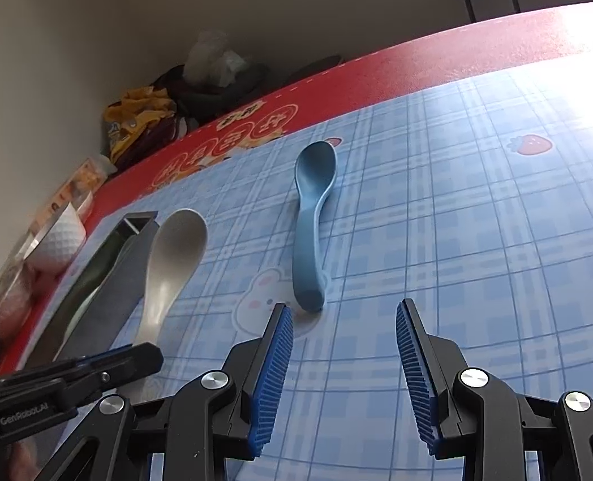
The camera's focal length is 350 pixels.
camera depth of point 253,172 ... 35 centimetres
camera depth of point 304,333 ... 18 centimetres
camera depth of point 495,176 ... 18 centimetres
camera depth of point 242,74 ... 107 centimetres
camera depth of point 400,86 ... 33 centimetres
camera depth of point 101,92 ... 104 centimetres
